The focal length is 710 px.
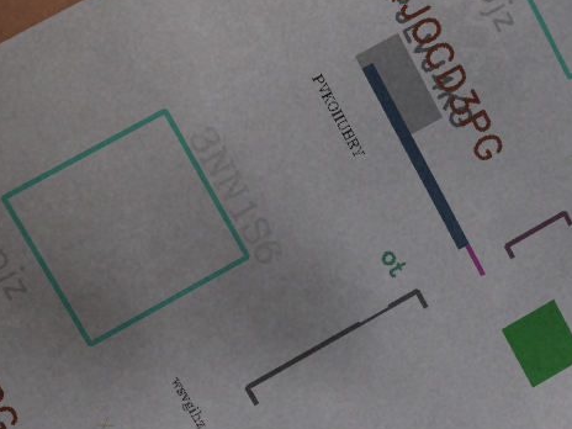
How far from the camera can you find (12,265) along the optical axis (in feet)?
0.47

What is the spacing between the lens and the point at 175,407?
146 millimetres

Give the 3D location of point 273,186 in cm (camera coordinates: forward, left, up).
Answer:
(14.3, 0.3, 0.6)

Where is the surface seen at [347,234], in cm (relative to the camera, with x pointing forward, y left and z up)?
(14.5, -1.2, -0.4)

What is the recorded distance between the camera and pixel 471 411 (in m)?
0.15

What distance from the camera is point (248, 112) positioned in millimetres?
142

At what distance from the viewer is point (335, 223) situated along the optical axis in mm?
144

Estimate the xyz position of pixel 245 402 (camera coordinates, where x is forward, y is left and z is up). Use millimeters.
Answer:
(147, 8, -38)

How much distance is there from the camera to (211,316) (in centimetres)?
14.5

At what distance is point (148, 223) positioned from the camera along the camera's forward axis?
14.3cm

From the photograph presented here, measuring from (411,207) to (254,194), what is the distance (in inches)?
1.27

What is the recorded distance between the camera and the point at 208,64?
141 mm

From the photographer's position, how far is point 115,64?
0.14m
